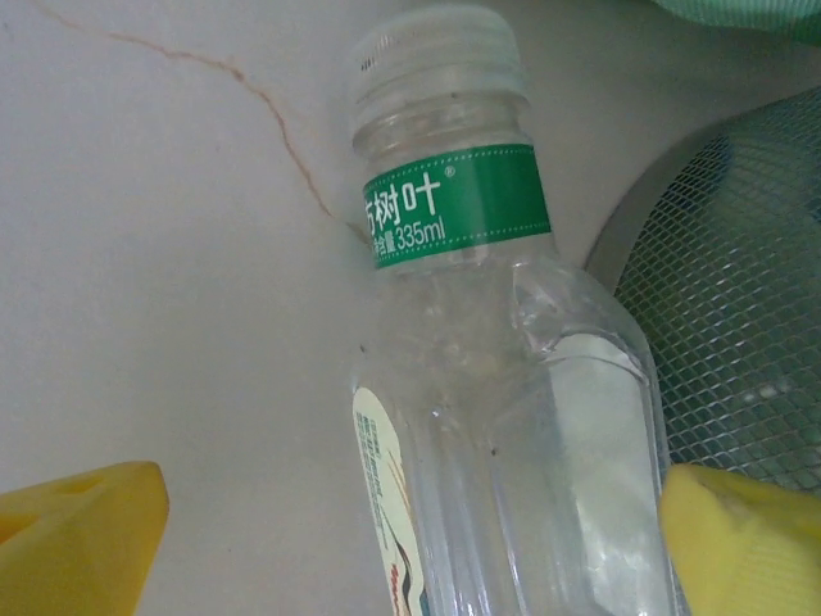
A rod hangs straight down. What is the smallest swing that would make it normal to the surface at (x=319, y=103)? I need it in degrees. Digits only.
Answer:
0
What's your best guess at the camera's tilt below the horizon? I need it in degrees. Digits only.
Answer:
68
